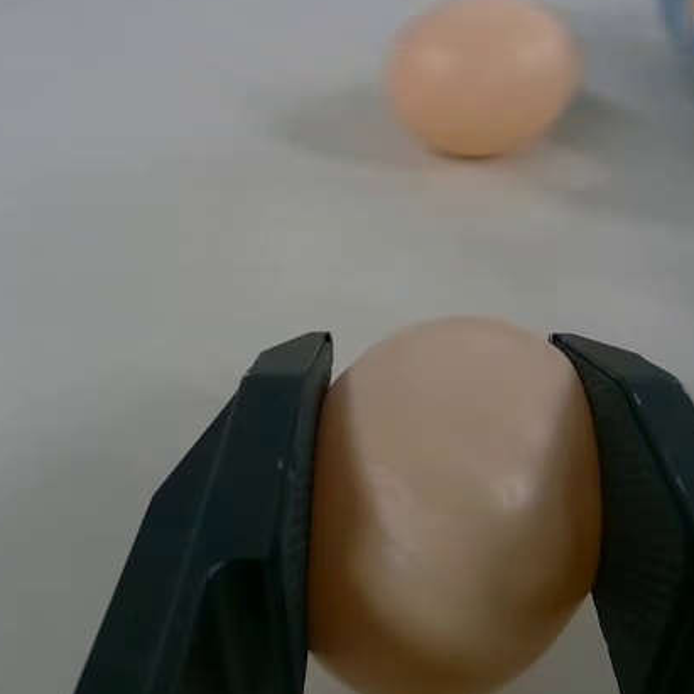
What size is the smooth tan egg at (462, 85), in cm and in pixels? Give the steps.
True size ~ 4.9 cm
Endpoints: (399, 117), (568, 33)
Size in the image = sqrt((568 - 399)**2 + (117 - 33)**2) = 189 px
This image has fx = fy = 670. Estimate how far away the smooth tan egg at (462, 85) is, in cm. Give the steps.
Distance = focal length * true size / size in the image = 670 * 4.9 / 189 = 17.4 cm
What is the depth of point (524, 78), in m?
0.163
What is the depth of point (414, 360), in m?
0.085
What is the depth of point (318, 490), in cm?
7.6
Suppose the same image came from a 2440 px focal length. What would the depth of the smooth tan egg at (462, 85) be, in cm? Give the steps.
Distance = focal length * true size / size in the image = 2440 * 4.9 / 189 = 63.3 cm
